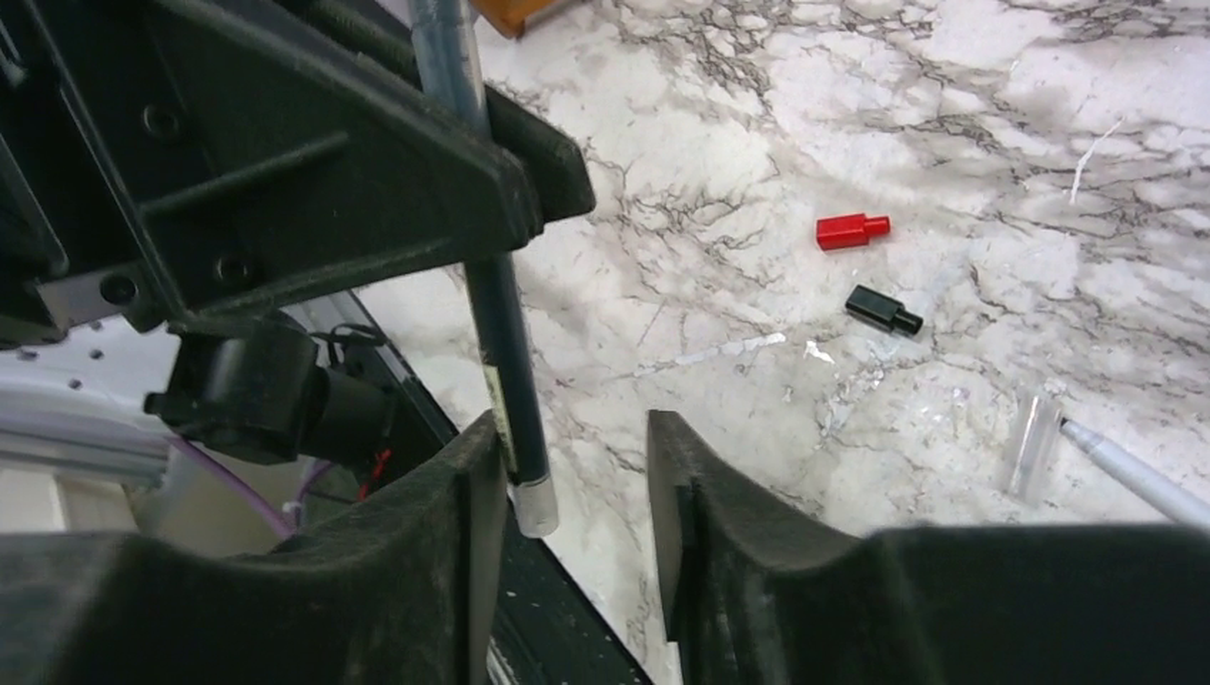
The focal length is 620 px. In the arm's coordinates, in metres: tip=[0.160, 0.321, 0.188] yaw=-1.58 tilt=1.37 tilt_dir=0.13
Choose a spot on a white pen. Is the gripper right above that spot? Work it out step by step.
White pen: at (1162, 493)
Going straight down, the gripper lands at: (802, 525)
Gap right in the image: about 0.129 m
Gap up in the image: about -0.003 m
Image right, in the arm's axes = (cos(yaw), sin(yaw)) = (cos(-1.58), sin(-1.58)) = (-0.009, -1.000)
Image up, in the arm's axes = (-sin(yaw), cos(yaw)) = (1.000, -0.009)
Move = gap right * image right + gap up * image up = 0.129 * (-0.009, -1.000) + (-0.003) * (1.000, -0.009) = (-0.004, -0.129) m
New position = tip + move = (0.160, 0.321) + (-0.004, -0.129) = (0.156, 0.192) m
Distance to move = sqrt((-0.004)^2 + (-0.129)^2) = 0.129 m
Lined up (within 0.02 m)? 0.129 >= 0.02, so no
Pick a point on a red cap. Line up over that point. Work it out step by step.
Red cap: at (842, 231)
Going straight down, the gripper lands at: (802, 525)
Gap right in the image: about 0.045 m
Gap up in the image: about 0.134 m
Image right, in the arm's axes = (cos(yaw), sin(yaw)) = (cos(-1.58), sin(-1.58)) = (-0.009, -1.000)
Image up, in the arm's axes = (-sin(yaw), cos(yaw)) = (1.000, -0.009)
Move = gap right * image right + gap up * image up = 0.045 * (-0.009, -1.000) + 0.134 * (1.000, -0.009) = (0.134, -0.046) m
New position = tip + move = (0.160, 0.321) + (0.134, -0.046) = (0.294, 0.275) m
Distance to move = sqrt(0.134^2 + (-0.046)^2) = 0.142 m
Lined up before the move (within 0.02 m)? 0.142 >= 0.02, so no
